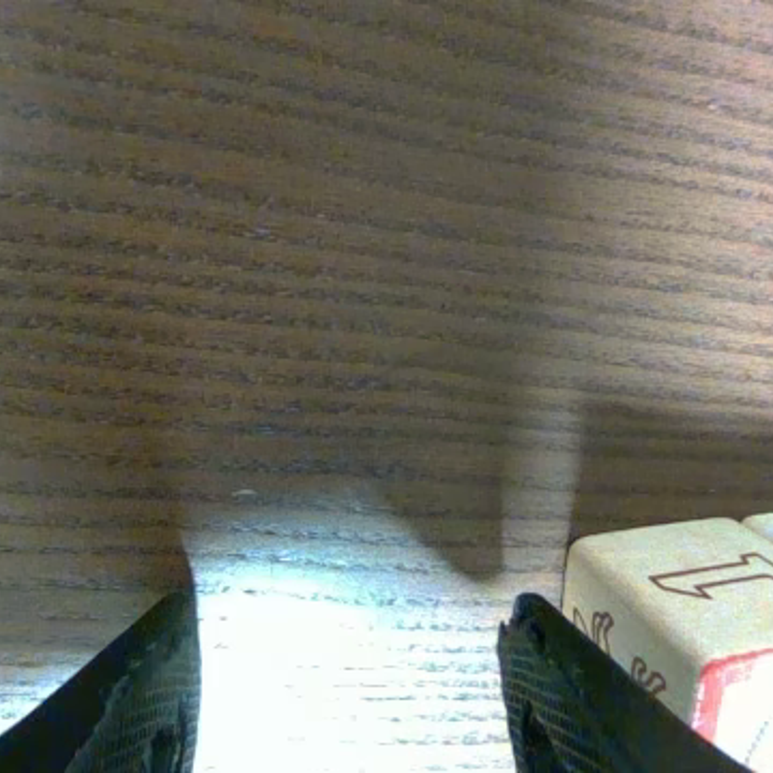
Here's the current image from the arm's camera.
### How far must the fingertips go to be at the block seen at <713, 615>?
48 mm.

